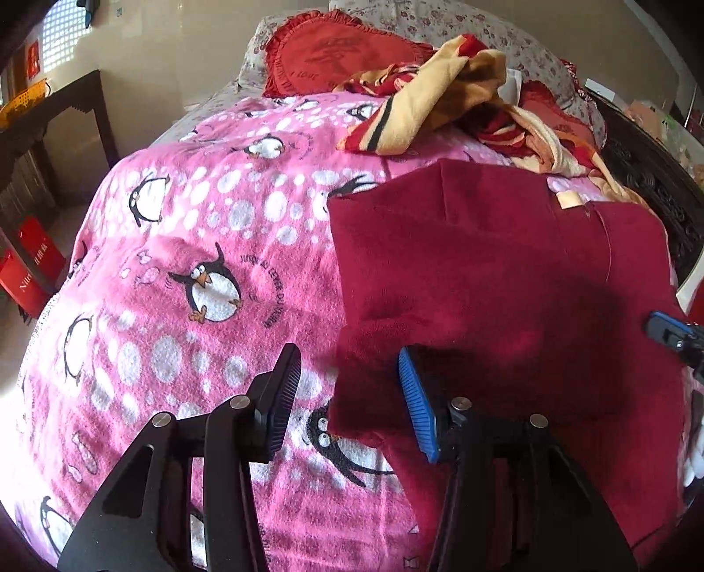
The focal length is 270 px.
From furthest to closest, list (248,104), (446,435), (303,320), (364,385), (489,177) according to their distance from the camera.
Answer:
(248,104) → (489,177) → (303,320) → (364,385) → (446,435)

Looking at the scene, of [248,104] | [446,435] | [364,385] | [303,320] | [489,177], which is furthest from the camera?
[248,104]

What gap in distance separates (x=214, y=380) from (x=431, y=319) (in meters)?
0.11

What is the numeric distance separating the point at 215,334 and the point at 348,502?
0.356ft

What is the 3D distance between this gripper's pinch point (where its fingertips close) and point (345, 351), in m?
0.005

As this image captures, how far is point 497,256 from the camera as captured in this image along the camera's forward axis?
0.14m

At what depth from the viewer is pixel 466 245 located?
14.4 centimetres

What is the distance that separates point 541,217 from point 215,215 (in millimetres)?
242

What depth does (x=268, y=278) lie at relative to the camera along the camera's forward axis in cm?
15.4

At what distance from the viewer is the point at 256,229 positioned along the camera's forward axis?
0.17m

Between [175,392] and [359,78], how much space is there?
1.750 ft

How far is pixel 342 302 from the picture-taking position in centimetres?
15.5

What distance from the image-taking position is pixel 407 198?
0.16 meters

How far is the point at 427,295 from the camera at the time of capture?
0.14 m

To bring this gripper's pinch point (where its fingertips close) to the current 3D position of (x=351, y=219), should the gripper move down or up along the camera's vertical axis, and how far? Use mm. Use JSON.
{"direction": "up", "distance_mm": 72}

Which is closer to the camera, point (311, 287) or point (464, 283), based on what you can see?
point (464, 283)

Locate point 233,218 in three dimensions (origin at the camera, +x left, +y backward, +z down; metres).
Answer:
(0.077, -0.167, -0.047)

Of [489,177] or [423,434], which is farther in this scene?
[489,177]

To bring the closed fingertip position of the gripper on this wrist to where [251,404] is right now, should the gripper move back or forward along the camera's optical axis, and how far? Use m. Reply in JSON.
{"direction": "back", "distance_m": 0.054}

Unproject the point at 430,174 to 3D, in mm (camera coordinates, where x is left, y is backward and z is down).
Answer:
(-54, -160, -74)

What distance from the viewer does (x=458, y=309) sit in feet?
0.43

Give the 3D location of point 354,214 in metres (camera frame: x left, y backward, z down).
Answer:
(-0.003, -0.146, -0.041)

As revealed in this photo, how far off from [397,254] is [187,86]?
1.33 meters

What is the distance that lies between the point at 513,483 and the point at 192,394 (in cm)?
13.8

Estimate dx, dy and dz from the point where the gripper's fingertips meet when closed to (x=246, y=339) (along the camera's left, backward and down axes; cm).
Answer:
(5.3, -0.1, -0.8)

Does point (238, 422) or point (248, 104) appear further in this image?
point (248, 104)

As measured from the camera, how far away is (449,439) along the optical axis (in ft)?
0.22
